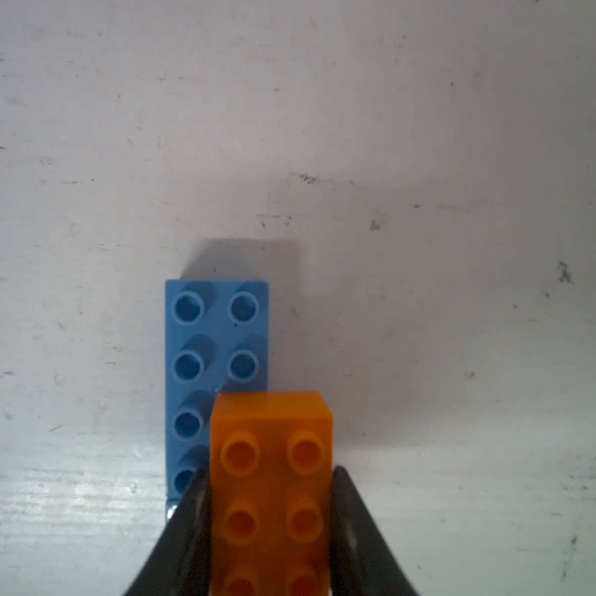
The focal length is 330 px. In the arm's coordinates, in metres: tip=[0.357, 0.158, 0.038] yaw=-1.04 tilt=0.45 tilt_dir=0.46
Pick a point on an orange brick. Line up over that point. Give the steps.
Orange brick: pixel (272, 490)
Where the gripper would land: (272, 485)
Error right in the image: about 0.000 m
Error up in the image: about 0.004 m
Image right, in the arm's axes = (cos(yaw), sin(yaw)) = (cos(-1.04), sin(-1.04)) = (0.506, -0.862)
Image up, in the arm's axes = (-sin(yaw), cos(yaw)) = (0.862, 0.506)
Move = error right * image right + error up * image up = 0.000 * (0.506, -0.862) + 0.004 * (0.862, 0.506) = (0.003, 0.002) m
Goal = tip + move = (0.357, 0.158) + (0.003, 0.002) = (0.360, 0.160) m
Distance to move = sqrt(0.003^2 + 0.002^2) = 0.004 m
Lined up already (within 0.02 m)? 0.004 < 0.02, so yes
